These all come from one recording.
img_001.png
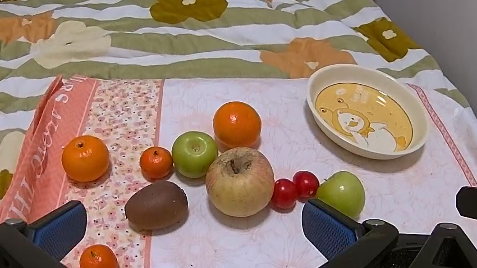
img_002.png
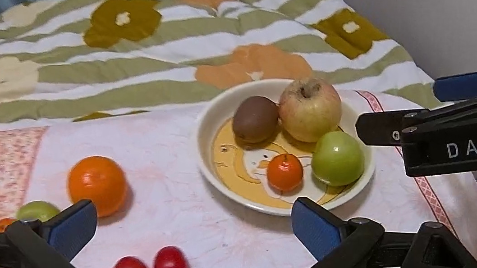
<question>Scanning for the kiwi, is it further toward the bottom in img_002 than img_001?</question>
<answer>no</answer>
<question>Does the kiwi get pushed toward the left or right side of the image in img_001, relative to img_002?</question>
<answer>left</answer>
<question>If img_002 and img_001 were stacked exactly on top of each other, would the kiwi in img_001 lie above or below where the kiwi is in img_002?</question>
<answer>below</answer>
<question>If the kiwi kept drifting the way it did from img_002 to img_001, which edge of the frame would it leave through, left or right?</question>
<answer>left</answer>
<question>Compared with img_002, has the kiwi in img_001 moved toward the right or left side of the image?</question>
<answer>left</answer>
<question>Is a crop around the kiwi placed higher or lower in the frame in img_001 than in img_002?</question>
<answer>lower</answer>
